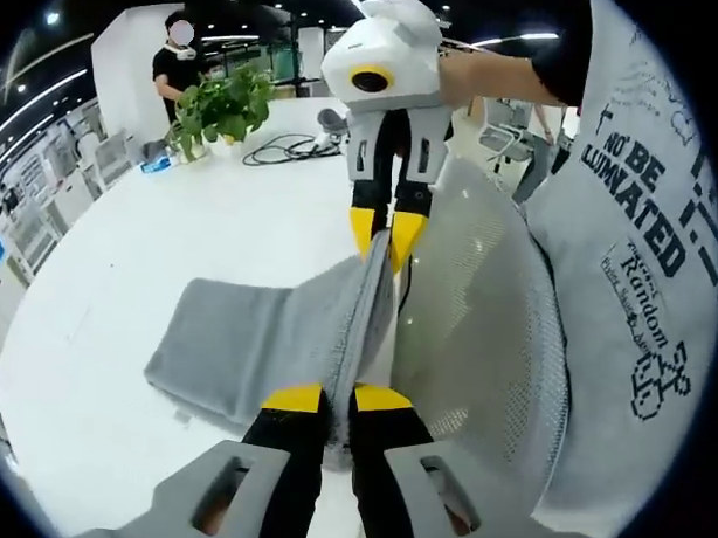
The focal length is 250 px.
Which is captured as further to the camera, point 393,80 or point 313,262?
point 313,262

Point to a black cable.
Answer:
[285,151]

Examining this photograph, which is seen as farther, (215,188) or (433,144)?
(215,188)

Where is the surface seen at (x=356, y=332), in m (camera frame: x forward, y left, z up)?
(0.121, 0.001, -0.032)

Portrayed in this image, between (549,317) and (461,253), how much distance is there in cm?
17.0

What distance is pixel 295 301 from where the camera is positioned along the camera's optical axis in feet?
1.018

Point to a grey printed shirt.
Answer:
(636, 256)

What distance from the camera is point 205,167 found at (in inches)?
24.79

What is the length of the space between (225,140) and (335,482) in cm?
84.7

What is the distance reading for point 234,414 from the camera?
0.210 m

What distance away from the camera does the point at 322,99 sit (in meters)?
1.389

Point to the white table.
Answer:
(110, 280)

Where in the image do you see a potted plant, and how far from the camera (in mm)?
(221, 104), 515 mm

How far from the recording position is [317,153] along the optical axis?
654mm

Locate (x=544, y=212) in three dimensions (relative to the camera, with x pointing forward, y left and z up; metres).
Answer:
(0.187, -0.181, 0.055)

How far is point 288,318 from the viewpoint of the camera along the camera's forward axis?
0.969ft

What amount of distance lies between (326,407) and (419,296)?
0.871ft

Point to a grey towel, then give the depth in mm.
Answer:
(256, 338), 274 mm

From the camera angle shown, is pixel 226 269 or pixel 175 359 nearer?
pixel 175 359

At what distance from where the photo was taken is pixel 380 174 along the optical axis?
0.185m

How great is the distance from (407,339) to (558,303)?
19.0 centimetres

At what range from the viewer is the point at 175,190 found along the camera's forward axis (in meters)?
0.541
